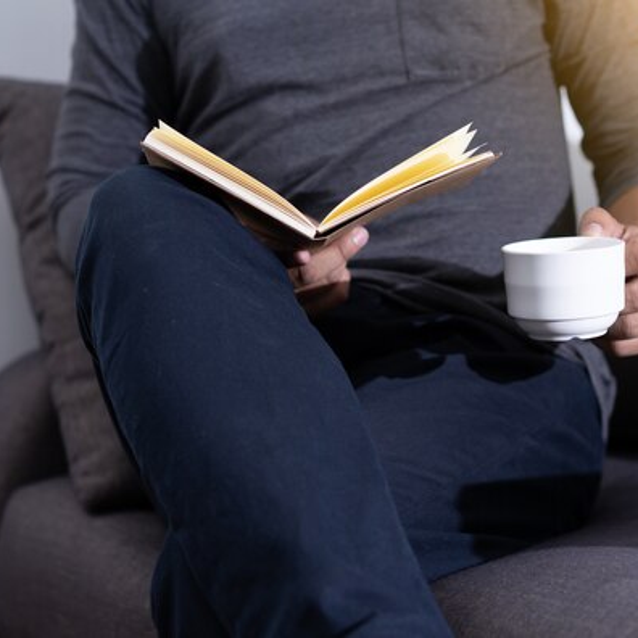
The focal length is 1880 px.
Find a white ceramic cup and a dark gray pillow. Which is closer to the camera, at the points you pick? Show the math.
White ceramic cup: pixel (564, 285), depth ≈ 126.8 cm
Dark gray pillow: pixel (55, 289), depth ≈ 179.8 cm
Compare the depths: 126.8 < 179.8
Answer: white ceramic cup
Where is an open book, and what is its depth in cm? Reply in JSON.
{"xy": [342, 216], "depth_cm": 124.3}
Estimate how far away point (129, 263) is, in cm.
122.1
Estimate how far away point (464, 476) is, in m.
1.364
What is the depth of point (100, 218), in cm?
126.8
